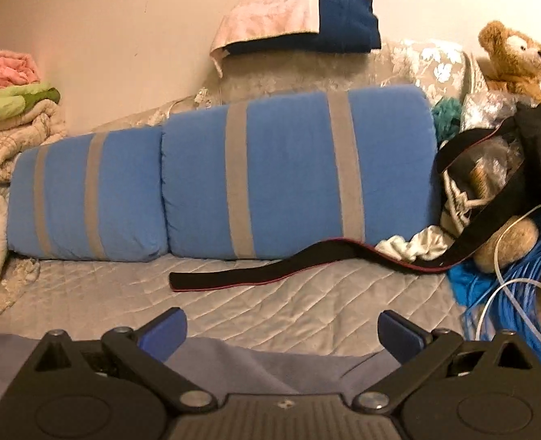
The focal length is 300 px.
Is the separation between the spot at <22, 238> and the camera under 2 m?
Yes.

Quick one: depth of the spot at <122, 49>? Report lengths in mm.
856

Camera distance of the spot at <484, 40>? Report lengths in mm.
555

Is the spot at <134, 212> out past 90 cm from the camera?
No.

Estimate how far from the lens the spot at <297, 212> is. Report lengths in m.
0.569

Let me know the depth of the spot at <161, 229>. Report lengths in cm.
66.5

